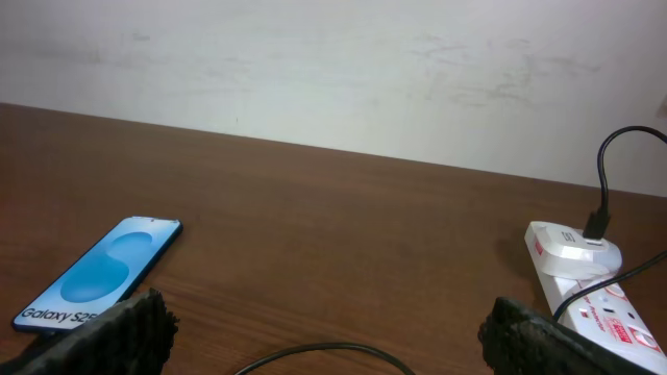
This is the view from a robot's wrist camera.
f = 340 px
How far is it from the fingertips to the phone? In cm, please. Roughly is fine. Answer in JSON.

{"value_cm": 32}

